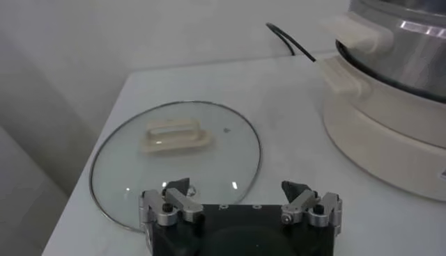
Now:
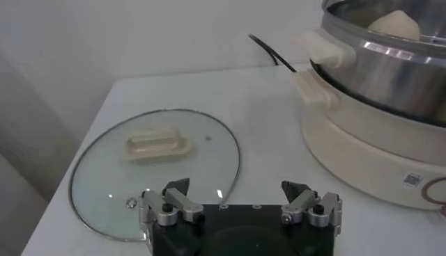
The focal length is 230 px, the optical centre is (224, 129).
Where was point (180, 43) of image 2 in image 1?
[195, 34]
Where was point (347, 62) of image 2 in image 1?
[381, 45]
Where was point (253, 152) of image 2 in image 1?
[273, 143]
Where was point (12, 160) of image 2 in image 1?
[32, 153]
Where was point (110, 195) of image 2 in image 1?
[128, 188]
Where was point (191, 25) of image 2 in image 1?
[206, 15]
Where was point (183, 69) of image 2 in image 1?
[198, 61]
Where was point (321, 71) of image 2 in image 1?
[349, 57]
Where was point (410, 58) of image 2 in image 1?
out of view
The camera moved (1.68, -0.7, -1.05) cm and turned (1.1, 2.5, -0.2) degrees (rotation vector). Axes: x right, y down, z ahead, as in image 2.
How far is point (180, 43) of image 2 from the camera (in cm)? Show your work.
Same point in image 1: (195, 34)
Lens distortion: small
Without the rotation = (195, 34) rotated by (-1.1, -2.5, 0.2) degrees = (185, 38)
Disparity in x = 185 − 180 = 5 px, too small to triangulate
Depth by eye ≈ 59.8 cm
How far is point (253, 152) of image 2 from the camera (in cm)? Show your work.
Same point in image 1: (273, 143)
Lens distortion: small
Without the rotation = (273, 143) rotated by (-1.1, -2.5, 0.2) degrees = (263, 147)
Disparity in x = 263 − 253 = 10 px
Pixels from centre = 263 − 224 = 39 px
Depth = (focal length × move right − pixels from centre × move ahead) ÷ disparity = (230 × 1.68 − 39 × (-1.05)) ÷ 10 = (386.4 − (-40.95)) ÷ 10 = 427.35 ÷ 10 = 42.7 cm
